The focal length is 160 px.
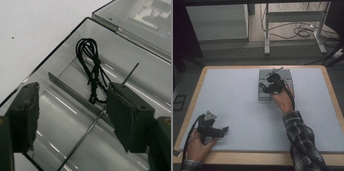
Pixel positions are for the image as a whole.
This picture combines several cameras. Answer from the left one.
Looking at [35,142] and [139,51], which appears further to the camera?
[139,51]

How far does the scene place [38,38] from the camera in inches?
7.47

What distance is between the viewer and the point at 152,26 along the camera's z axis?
21.2cm

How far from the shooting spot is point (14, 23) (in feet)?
0.64

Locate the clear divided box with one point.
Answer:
[160, 81]

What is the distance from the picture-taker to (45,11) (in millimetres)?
209

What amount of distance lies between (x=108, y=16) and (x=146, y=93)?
112 millimetres

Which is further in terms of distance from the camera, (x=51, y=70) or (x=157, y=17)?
(x=157, y=17)

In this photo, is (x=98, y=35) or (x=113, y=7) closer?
(x=98, y=35)

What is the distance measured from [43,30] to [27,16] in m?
0.04

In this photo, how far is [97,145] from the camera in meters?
0.14

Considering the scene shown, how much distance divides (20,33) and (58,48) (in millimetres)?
89

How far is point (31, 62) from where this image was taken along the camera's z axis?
176mm

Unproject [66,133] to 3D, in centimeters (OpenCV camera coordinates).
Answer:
(-1.8, 4.6, 14.6)

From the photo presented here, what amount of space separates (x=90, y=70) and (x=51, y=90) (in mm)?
48

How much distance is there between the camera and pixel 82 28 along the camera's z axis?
154 mm

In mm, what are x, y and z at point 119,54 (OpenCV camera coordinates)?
(38, -35, 182)

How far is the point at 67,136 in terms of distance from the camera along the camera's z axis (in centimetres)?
14.5
